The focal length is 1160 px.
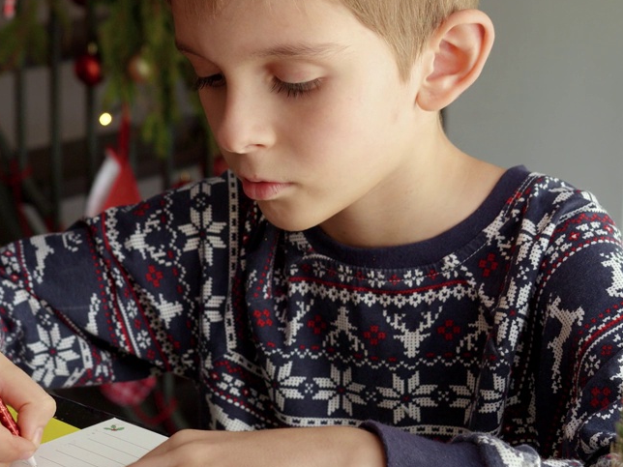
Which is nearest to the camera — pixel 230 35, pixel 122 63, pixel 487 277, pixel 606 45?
pixel 230 35

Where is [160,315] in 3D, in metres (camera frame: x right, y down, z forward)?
(-0.15, 0.08, 1.14)

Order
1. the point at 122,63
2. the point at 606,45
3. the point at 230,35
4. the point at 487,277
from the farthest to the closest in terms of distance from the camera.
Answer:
the point at 122,63, the point at 606,45, the point at 487,277, the point at 230,35

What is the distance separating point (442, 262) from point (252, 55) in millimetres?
282

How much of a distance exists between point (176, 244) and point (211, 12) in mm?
334

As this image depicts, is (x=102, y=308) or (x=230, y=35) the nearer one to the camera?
(x=230, y=35)

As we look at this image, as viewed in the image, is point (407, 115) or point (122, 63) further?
point (122, 63)

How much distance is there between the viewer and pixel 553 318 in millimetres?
934

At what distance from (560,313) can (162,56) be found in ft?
5.29

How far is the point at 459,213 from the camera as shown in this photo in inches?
40.6

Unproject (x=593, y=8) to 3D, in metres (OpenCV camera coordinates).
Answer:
(0.46, -0.37, 1.94)

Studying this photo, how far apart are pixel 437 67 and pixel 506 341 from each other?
24 centimetres

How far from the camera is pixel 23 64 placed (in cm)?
284

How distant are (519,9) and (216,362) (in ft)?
3.68

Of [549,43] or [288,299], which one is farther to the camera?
[549,43]

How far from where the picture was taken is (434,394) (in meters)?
1.04

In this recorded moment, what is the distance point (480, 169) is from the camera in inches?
41.8

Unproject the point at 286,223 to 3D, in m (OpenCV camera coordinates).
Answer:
(-0.02, -0.01, 0.92)

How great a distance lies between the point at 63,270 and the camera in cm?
112

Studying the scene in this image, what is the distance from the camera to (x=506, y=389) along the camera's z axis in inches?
38.7

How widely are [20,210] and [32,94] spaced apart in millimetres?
1251

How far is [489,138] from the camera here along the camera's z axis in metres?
2.10

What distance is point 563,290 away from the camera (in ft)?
3.06
